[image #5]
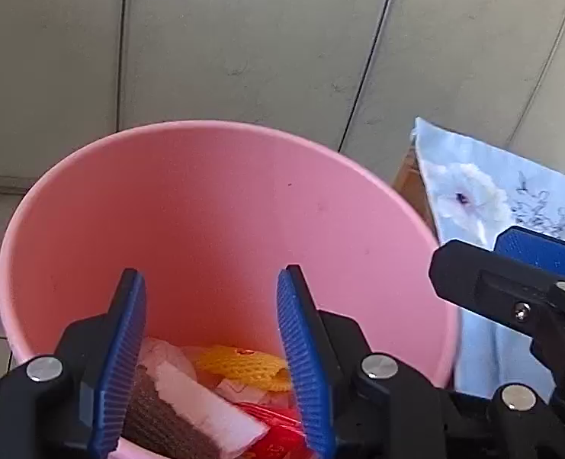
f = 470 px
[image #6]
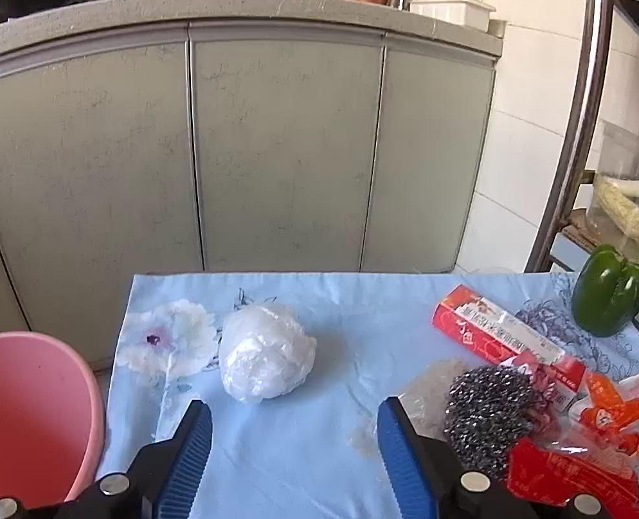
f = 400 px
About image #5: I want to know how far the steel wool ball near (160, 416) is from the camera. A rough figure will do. 12 in
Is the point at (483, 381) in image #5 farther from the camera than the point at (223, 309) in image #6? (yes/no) No
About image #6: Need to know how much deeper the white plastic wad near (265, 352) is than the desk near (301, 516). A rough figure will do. 2 in
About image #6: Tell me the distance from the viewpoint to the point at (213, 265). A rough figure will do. 32 in
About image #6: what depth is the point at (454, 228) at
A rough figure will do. 45 in
